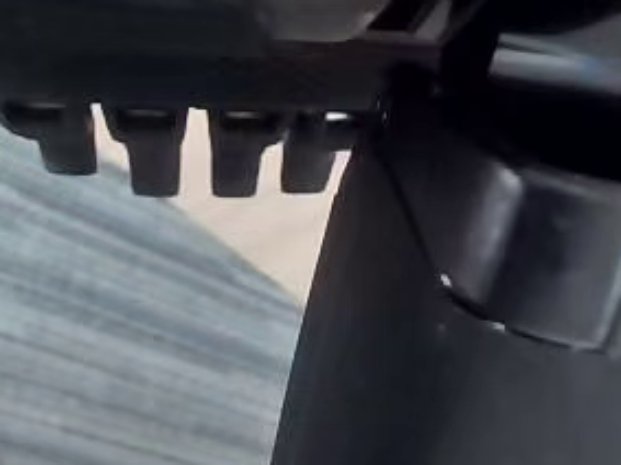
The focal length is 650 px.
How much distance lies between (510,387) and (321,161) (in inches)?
3.70

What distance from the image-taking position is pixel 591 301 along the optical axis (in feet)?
0.13

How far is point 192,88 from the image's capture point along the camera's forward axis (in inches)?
3.59

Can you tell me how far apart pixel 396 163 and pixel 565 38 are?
0.01 meters

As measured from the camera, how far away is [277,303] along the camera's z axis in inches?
29.21

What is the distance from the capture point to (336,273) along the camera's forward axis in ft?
0.18

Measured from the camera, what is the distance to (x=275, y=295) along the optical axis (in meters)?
0.74

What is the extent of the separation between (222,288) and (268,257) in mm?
82

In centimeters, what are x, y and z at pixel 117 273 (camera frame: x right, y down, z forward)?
(-19.5, 4.1, 64.5)

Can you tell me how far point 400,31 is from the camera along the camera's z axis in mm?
76

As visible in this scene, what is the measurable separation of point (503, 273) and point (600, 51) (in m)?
0.02

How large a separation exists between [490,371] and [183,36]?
0.04 m

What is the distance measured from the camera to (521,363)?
41 mm

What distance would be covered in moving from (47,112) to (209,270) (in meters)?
0.61

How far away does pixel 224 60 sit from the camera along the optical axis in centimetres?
8.5

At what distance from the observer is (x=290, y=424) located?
59 millimetres

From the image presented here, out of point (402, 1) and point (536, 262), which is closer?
point (536, 262)

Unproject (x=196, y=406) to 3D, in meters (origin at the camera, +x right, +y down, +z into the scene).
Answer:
(-0.119, 0.182, 0.658)

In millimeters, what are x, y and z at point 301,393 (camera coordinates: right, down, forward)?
(-1, 15, 58)

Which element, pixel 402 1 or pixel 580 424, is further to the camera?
pixel 402 1
